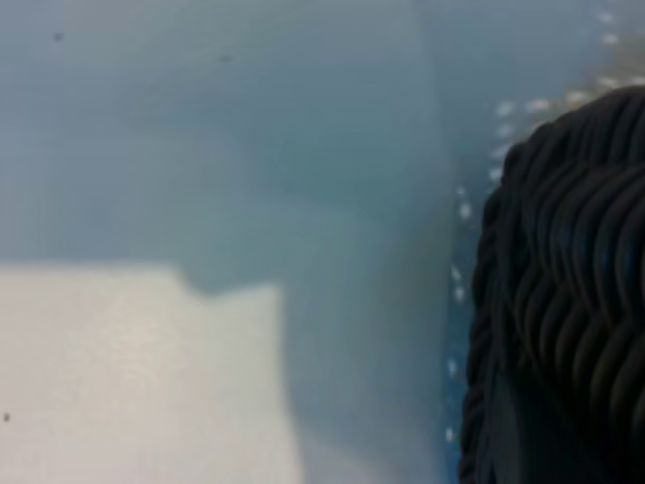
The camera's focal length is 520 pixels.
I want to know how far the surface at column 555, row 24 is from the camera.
10.4cm

